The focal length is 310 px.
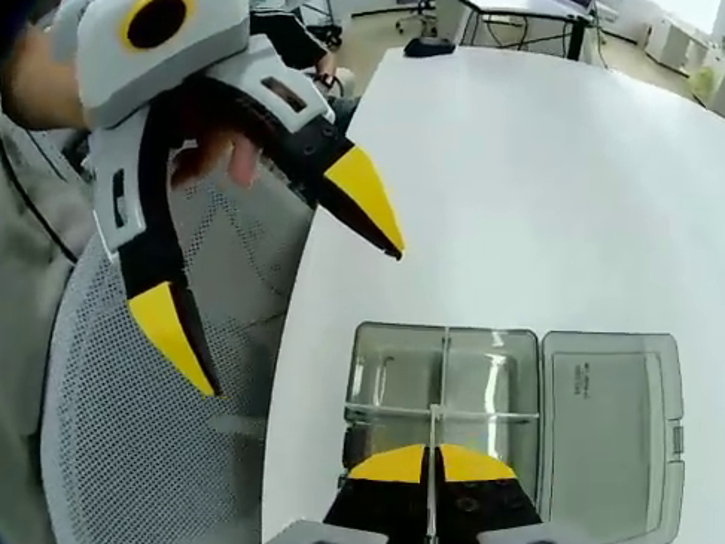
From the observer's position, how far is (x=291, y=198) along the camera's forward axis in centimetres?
31.2

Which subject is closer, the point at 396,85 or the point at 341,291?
the point at 341,291

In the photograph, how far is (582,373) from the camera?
16.0 centimetres

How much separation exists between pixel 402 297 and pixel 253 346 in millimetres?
147

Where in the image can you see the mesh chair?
[143,449]

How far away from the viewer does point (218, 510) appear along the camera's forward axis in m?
0.208

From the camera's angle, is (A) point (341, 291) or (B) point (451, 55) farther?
(B) point (451, 55)

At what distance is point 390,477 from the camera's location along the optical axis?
0.249 feet

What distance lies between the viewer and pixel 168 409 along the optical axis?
21.5 centimetres

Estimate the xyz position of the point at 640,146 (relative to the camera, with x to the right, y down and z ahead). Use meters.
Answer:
(0.384, -0.201, 0.293)

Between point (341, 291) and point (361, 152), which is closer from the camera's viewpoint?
point (361, 152)

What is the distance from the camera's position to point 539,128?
33.4cm

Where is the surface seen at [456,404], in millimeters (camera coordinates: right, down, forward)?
(64, 93, 199)

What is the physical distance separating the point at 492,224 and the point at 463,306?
8.9 cm

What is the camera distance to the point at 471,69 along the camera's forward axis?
0.449 metres

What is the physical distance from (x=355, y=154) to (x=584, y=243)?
239mm

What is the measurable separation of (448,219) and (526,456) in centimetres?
21.3

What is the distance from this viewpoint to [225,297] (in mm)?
266
